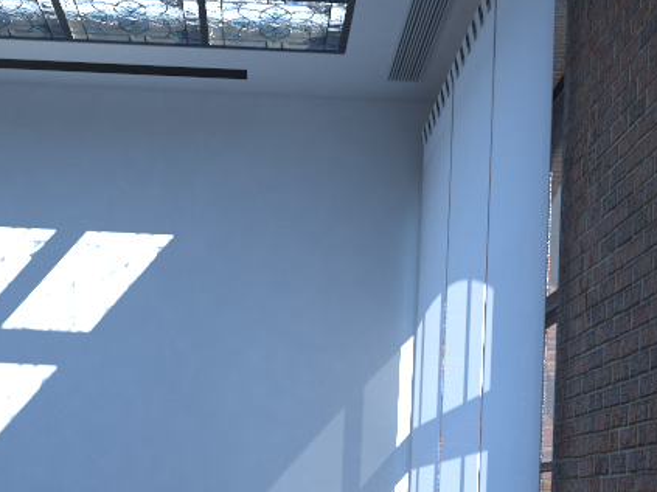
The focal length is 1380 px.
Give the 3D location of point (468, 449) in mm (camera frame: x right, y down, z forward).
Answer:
(624, 907, 6132)

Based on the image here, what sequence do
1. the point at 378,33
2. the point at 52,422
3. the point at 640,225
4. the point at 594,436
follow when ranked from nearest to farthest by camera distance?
1. the point at 640,225
2. the point at 594,436
3. the point at 378,33
4. the point at 52,422

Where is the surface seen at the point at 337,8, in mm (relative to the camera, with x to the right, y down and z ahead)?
(41, -1222, 7364)

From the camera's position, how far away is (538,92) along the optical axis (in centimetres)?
509

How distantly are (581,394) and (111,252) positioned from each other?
185 inches

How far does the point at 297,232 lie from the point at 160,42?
1477 millimetres

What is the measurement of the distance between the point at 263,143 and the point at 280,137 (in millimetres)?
114

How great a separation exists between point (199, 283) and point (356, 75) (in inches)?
61.9

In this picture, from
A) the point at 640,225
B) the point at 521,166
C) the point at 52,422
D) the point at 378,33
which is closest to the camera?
the point at 640,225

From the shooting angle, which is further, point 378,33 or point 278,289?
point 278,289

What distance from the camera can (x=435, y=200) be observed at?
26.0ft

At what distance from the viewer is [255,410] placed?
8.41 meters

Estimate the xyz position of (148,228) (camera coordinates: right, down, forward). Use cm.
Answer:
(-112, -11, 859)

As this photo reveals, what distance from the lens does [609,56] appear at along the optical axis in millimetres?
4381

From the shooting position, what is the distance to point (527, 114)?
527cm

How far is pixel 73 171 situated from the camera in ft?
28.3

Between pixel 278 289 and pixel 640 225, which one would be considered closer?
pixel 640 225

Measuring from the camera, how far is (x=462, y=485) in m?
6.24

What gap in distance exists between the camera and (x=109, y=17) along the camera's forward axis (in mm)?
7591

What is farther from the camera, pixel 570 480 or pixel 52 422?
pixel 52 422

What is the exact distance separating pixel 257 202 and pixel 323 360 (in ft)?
3.53

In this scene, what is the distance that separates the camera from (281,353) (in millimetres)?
8492

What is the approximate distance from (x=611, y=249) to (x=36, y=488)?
199 inches
